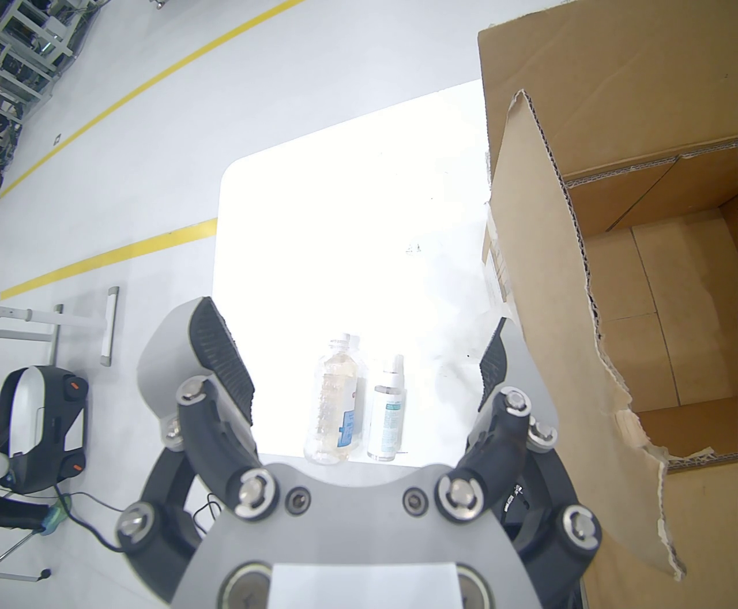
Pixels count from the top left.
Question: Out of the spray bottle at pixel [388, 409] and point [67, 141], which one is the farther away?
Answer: Point [67, 141].

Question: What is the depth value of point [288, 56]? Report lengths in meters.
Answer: Around 1.351 meters.

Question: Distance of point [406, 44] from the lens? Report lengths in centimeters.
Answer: Around 112.9 centimeters.

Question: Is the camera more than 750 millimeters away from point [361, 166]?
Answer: No.

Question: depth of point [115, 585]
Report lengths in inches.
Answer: Around 50.1 inches.

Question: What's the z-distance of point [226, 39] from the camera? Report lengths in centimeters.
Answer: Around 154.5 centimeters.

